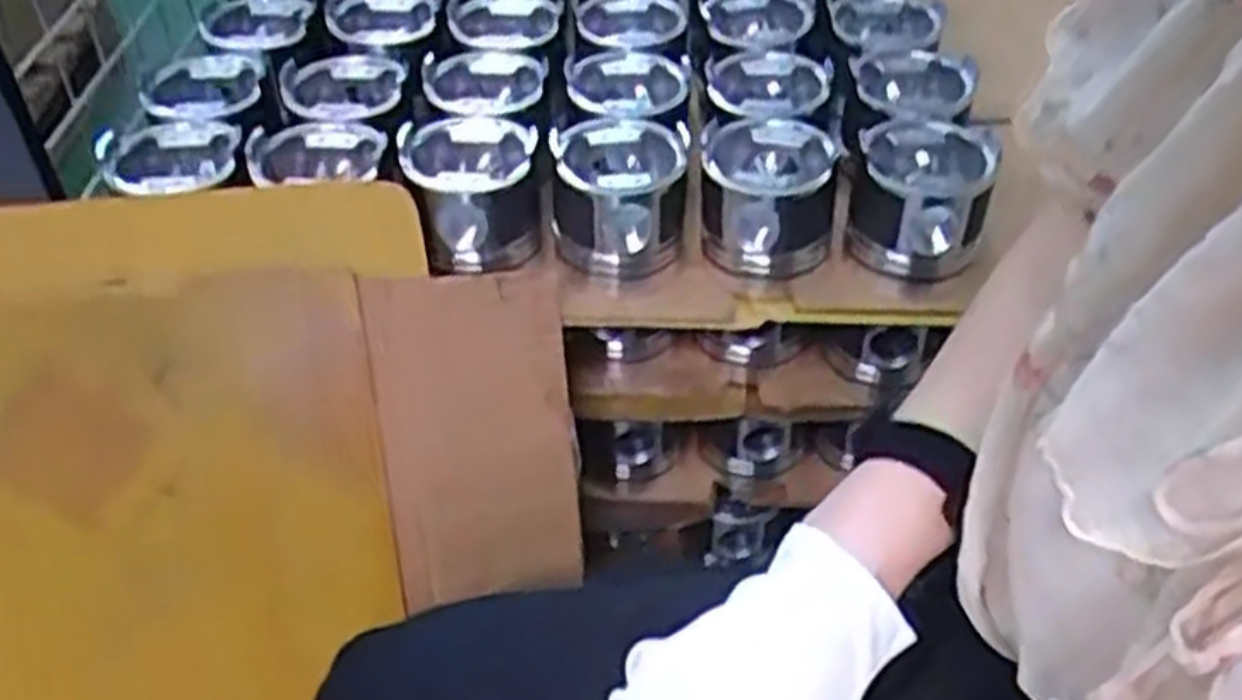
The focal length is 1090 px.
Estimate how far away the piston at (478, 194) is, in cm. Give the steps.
Opposite edges: (469, 116), (468, 274)
Actual span: about 12.0 cm
Span in pixels = sqrt((469 - 468)^2 + (274 - 116)^2) = 158 px
Depth = focal length * actual span / span in pixels = 1090 * 12.0 / 158 = 82.8 cm
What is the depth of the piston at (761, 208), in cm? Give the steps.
Opposite edges: (770, 118), (770, 279)
Actual span: about 12.2 cm
Span in pixels = 279 - 118 = 161 px
Depth = focal length * actual span / span in pixels = 1090 * 12.2 / 161 = 82.6 cm
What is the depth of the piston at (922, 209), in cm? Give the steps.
Opposite edges: (922, 118), (923, 282)
Actual span: about 12.4 cm
Span in pixels = sqrt((923 - 922)^2 + (282 - 118)^2) = 164 px
Depth = focal length * actual span / span in pixels = 1090 * 12.4 / 164 = 82.4 cm
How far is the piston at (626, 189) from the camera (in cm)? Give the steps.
Opposite edges: (618, 118), (618, 279)
Actual span: about 12.3 cm
Span in pixels = 279 - 118 = 161 px
Depth = focal length * actual span / span in pixels = 1090 * 12.3 / 161 = 83.3 cm
